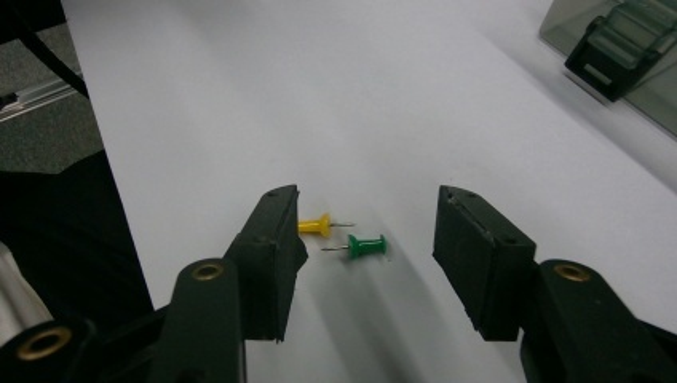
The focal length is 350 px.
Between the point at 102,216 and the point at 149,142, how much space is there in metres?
0.115

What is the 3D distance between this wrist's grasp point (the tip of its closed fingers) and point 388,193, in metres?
0.028

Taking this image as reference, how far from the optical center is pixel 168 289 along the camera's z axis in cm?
12.6

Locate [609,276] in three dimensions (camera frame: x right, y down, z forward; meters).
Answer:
(0.092, 0.029, 0.117)

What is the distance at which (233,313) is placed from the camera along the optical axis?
0.055 meters

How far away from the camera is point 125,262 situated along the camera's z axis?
0.724 feet

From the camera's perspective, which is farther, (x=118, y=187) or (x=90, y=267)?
(x=90, y=267)

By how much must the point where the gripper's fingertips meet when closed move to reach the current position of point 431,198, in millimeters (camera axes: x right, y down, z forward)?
(28, -4, 23)

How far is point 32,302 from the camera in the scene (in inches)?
7.30

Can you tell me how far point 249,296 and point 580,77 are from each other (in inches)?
6.50

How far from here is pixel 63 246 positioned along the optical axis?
219 millimetres

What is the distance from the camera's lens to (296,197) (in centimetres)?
9.5

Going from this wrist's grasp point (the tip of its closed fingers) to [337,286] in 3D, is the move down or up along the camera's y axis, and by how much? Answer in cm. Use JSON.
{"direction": "down", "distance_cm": 2.7}

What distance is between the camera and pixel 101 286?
0.684 ft

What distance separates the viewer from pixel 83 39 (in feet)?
0.639

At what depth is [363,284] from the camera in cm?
12.2

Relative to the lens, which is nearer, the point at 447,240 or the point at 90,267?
the point at 447,240

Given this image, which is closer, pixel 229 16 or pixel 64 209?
pixel 229 16

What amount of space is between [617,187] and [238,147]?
0.502 ft

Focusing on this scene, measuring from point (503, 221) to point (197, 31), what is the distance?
0.188m

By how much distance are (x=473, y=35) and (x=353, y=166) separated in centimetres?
9.7

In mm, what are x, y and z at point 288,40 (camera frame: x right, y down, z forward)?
(-26, -79, 182)

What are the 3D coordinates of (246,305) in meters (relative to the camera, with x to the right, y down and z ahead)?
(-0.019, 0.024, 0.072)

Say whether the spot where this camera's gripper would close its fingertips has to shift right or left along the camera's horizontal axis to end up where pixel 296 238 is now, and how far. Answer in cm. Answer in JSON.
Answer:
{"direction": "left", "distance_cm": 2.0}

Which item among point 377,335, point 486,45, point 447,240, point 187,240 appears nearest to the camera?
point 447,240

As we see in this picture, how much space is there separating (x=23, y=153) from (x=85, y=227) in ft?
2.886

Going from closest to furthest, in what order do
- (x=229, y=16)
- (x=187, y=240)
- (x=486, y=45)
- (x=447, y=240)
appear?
1. (x=447, y=240)
2. (x=187, y=240)
3. (x=486, y=45)
4. (x=229, y=16)
